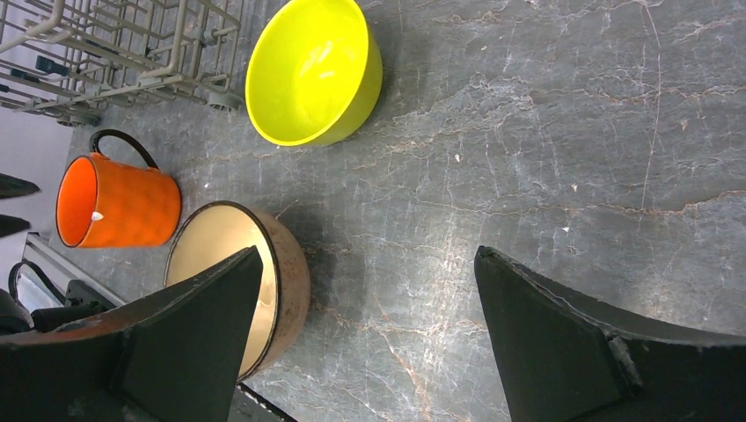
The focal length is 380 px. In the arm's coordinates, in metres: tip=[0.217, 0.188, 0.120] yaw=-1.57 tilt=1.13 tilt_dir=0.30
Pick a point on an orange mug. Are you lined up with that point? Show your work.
Orange mug: at (117, 198)
Where the gripper would land if lowered vertically: (461, 261)
Offset right in the image ≈ -0.303 m
Offset up in the image ≈ 0.060 m
Image right, in the arm's axes = (cos(yaw), sin(yaw)) = (cos(-1.57), sin(-1.57)) = (0.001, -1.000)
Image up, in the arm's axes = (-sin(yaw), cos(yaw)) = (1.000, 0.001)
Move = offset right · image right + offset up · image up = -0.303 · (0.001, -1.000) + 0.060 · (1.000, 0.001) = (0.060, 0.303) m
Goal = tip + move = (0.217, 0.188) + (0.060, 0.303) = (0.277, 0.491) m
Length of the move = √(0.060² + 0.303²) = 0.309 m
Lined up (within 0.02 m)? 0.309 ≥ 0.02, so no
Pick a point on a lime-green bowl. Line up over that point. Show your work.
Lime-green bowl: at (314, 76)
Where the gripper would land if lowered vertically: (461, 261)
Offset right in the image ≈ -0.114 m
Offset up in the image ≈ 0.152 m
Image right, in the arm's axes = (cos(yaw), sin(yaw)) = (cos(-1.57), sin(-1.57)) = (0.001, -1.000)
Image up, in the arm's axes = (-sin(yaw), cos(yaw)) = (1.000, 0.001)
Move = offset right · image right + offset up · image up = -0.114 · (0.001, -1.000) + 0.152 · (1.000, 0.001) = (0.152, 0.114) m
Goal = tip + move = (0.217, 0.188) + (0.152, 0.114) = (0.369, 0.302) m
Length of the move = √(0.152² + 0.114²) = 0.190 m
Lined up before moving (within 0.02 m)? 0.190 ≥ 0.02, so no
